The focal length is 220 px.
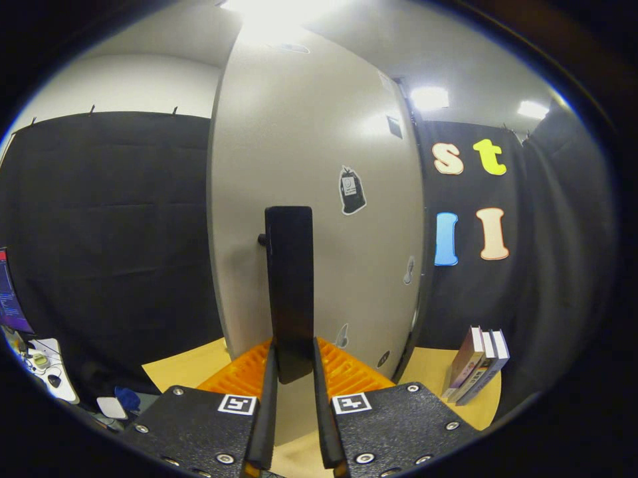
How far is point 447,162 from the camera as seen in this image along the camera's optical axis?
3.197 feet

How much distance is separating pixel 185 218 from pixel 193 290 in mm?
448

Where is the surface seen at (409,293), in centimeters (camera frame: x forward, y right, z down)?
(35.1, 16.1, 10.8)

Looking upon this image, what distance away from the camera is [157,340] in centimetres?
78.2

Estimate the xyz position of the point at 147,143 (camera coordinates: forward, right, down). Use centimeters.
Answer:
(77.5, -88.8, -60.5)

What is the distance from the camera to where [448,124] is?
3.136 ft

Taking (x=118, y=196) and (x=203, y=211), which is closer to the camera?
(x=118, y=196)

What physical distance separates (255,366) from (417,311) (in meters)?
0.378

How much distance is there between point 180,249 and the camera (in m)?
0.952

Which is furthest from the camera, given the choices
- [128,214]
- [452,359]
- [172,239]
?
[172,239]

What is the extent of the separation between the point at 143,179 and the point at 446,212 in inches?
60.54

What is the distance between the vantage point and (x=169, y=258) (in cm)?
90.0

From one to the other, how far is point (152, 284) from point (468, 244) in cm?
157.7

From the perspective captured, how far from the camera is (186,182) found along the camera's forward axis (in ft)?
3.218

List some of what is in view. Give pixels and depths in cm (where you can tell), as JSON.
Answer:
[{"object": "books", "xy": [480, 368]}, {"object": "smooth pale door", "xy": [326, 166]}, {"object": "handle", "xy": [288, 285]}, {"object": "wooden table", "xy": [187, 368], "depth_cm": 52.4}]

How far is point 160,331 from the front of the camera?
80.7 centimetres

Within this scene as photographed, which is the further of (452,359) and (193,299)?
(193,299)

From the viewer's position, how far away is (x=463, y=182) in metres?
0.932
